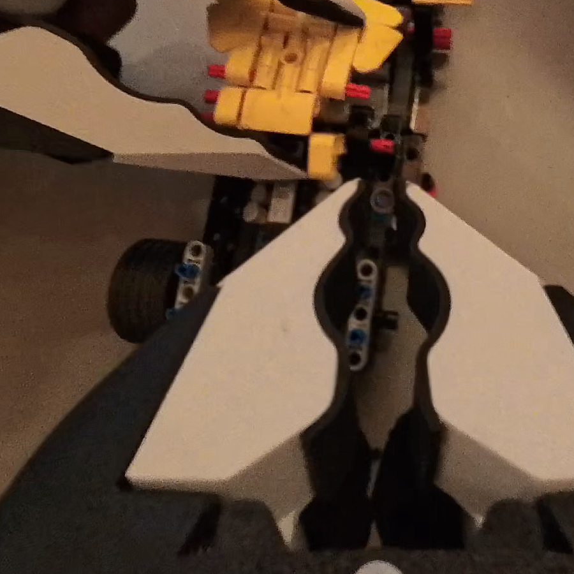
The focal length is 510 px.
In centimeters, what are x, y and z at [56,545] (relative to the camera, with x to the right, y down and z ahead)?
(-2.4, 2.8, 6.6)

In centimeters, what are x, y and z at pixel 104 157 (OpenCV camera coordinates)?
(-5.2, -4.0, 16.4)

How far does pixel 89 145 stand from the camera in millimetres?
161

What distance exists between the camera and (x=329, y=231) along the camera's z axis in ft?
0.362

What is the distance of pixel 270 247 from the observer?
0.109 meters

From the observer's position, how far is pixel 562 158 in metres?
0.201

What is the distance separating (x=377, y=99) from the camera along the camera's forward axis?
7.60 inches

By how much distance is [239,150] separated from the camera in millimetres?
167

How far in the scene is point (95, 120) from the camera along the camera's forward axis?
159 mm

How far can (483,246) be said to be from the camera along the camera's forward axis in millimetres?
99

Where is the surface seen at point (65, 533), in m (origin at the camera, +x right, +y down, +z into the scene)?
(-0.024, 0.027, 0.067)

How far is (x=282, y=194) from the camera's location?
18.8cm
